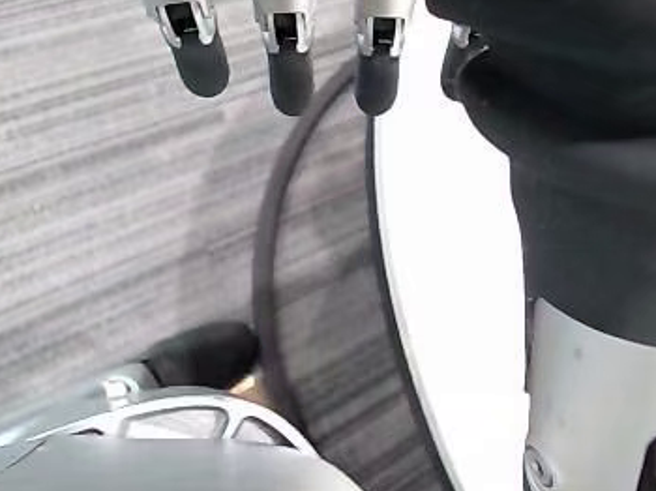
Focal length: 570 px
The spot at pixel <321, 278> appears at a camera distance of 626 mm.
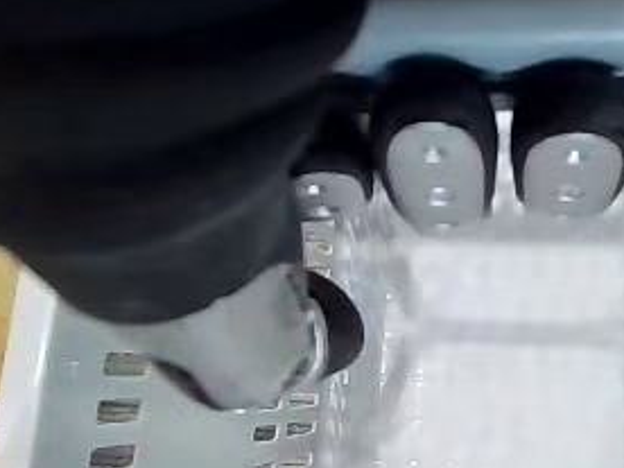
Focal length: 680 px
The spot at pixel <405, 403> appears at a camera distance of 336 mm.
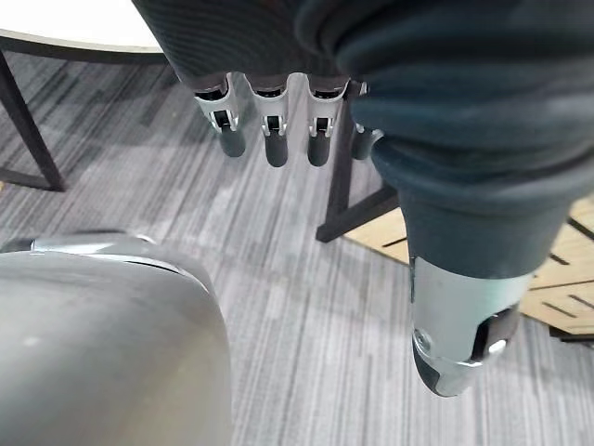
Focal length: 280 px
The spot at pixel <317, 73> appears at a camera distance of 94 mm.
